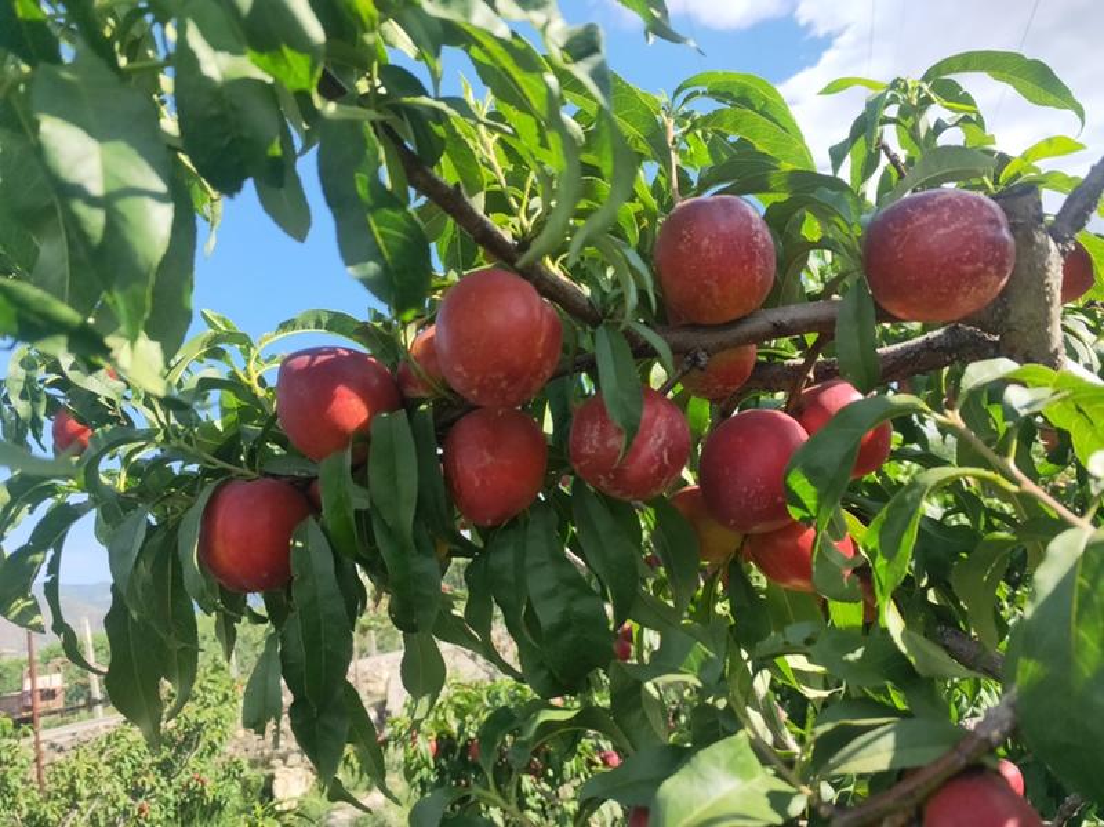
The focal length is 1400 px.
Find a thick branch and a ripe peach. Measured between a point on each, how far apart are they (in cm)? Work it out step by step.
Thick branch: pixel (890, 358), depth ≈ 72.6 cm
Ripe peach: pixel (939, 254), depth ≈ 66.7 cm
Offset in the image plane ≈ 4.8 cm
Depth offset = 72.6 − 66.7 = 5.9 cm
Total distance = √(offset in the image plane² + depth offset²) = √(4.8² + 5.9²) = 7.6 cm
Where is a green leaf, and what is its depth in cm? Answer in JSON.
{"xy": [109, 176], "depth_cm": 47.4}
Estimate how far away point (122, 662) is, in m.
0.801
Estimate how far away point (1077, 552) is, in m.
0.551
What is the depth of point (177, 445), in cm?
77.2
